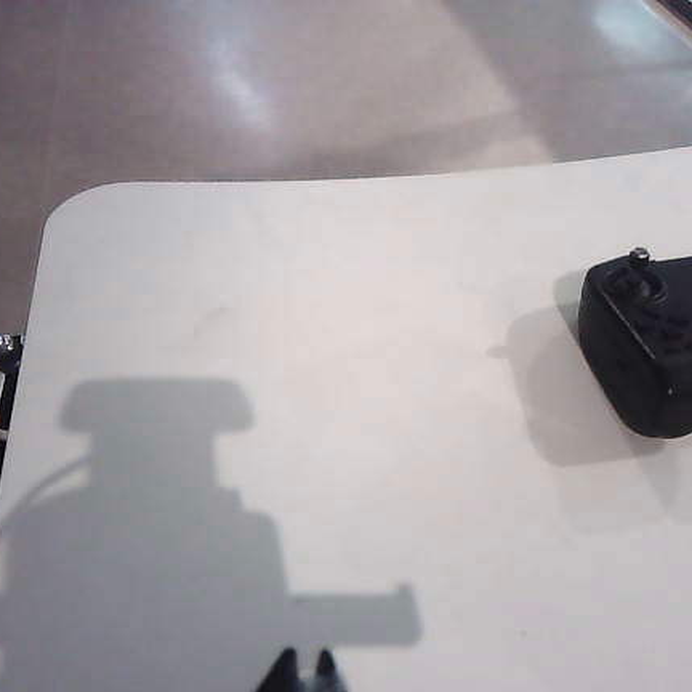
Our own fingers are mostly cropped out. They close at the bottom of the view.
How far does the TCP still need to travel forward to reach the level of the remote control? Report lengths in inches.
10.0

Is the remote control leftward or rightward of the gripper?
right

